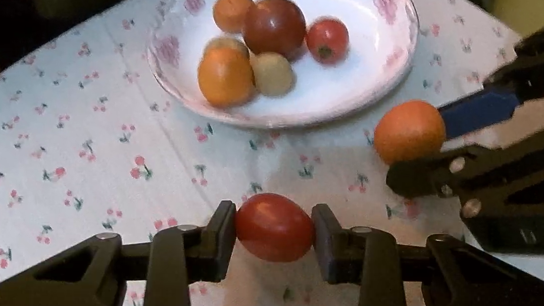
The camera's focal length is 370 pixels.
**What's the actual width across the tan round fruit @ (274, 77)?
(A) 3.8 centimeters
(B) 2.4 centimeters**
B

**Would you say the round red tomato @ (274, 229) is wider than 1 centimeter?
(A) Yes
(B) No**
A

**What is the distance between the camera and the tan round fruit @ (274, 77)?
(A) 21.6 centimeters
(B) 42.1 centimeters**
A

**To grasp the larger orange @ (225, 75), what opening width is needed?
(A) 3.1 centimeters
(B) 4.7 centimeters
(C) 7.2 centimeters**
A

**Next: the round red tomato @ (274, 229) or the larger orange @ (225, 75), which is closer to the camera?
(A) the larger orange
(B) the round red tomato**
B

